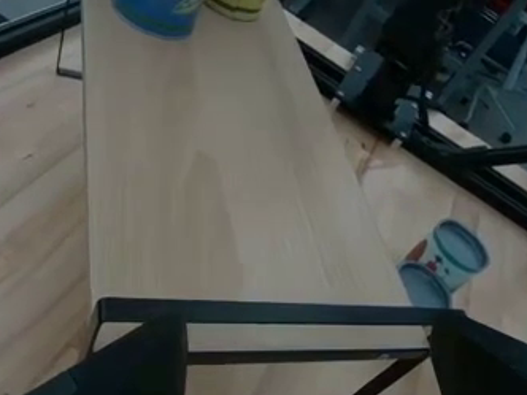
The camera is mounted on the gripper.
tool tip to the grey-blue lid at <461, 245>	44.8 cm.
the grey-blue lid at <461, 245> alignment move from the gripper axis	Right by 18.0 cm, down by 11.7 cm.
